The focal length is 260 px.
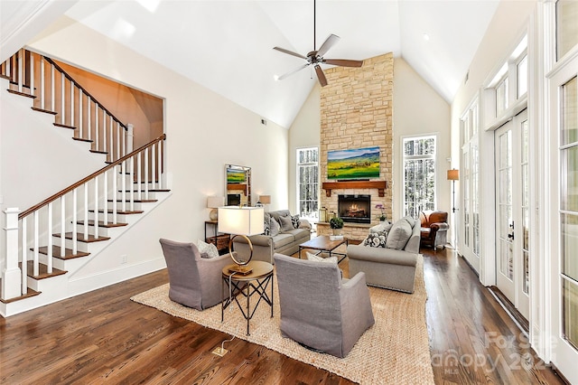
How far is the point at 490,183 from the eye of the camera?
362 cm

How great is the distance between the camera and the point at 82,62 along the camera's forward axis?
370 cm

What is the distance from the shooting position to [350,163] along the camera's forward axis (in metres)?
7.36

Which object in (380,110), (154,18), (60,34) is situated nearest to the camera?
(60,34)

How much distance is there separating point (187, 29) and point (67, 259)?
4065mm

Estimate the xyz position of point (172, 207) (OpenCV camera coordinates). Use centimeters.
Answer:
(-218, 28, 488)

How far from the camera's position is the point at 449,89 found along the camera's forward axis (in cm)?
600

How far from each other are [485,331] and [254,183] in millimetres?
5761

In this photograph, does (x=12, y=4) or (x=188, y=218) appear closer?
(x=12, y=4)

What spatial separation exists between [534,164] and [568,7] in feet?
3.76

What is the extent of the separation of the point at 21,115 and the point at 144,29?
84.9 inches

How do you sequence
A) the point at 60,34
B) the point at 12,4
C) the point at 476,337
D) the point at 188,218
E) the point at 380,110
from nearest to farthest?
the point at 12,4
the point at 476,337
the point at 60,34
the point at 188,218
the point at 380,110

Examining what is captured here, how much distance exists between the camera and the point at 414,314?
284cm

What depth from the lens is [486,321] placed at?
2689 millimetres

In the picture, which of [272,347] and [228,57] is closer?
[272,347]

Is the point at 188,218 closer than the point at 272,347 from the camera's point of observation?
No

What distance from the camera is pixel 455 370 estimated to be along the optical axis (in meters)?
1.99

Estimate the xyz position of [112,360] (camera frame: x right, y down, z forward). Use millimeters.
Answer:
(-1451, 1377, 2137)

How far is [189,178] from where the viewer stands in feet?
17.1

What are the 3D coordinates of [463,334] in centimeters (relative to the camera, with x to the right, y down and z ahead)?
(165, 134, 245)

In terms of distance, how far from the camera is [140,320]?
278 cm

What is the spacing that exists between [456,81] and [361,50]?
248 centimetres

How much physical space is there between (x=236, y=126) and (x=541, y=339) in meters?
6.23
